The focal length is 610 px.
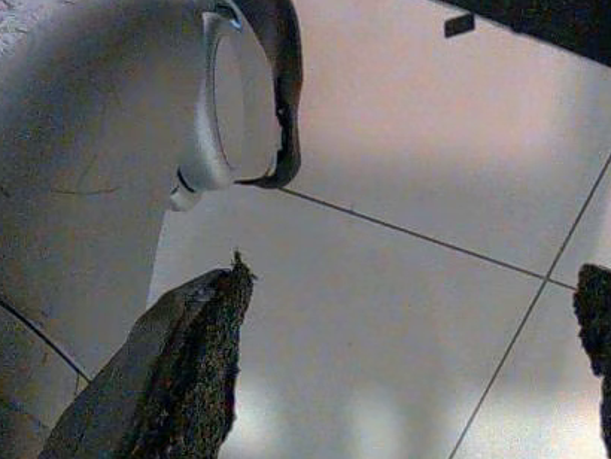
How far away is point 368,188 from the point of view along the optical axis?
63.2 centimetres

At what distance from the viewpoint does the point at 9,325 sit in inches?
4.11

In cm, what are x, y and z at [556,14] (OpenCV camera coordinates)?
(24.4, -20.9, 56.1)

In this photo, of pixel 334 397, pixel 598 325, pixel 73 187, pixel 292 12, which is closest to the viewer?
pixel 598 325

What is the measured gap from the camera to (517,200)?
62.8 cm

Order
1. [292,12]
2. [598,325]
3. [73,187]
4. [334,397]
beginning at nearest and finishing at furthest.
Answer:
[598,325] < [73,187] < [292,12] < [334,397]

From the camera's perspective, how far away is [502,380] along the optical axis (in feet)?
2.35

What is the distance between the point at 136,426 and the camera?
7.2 centimetres

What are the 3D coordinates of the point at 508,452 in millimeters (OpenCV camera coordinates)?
(256, 280, 742)

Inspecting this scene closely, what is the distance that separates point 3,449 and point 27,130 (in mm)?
59

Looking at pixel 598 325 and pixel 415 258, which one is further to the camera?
pixel 415 258

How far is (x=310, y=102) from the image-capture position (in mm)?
608

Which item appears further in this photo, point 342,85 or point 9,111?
point 342,85

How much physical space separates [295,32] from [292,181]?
15.6 centimetres

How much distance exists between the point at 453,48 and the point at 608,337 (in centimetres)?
53.4

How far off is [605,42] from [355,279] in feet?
1.18

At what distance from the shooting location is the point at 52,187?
0.12 meters

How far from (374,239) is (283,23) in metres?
0.25

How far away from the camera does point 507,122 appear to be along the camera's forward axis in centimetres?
60.4

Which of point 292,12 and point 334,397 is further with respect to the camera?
point 334,397

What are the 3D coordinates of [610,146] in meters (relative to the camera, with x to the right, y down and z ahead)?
(0.321, -0.087, 0.606)

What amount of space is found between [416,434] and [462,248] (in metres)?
0.25

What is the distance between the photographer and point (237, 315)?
0.351 ft
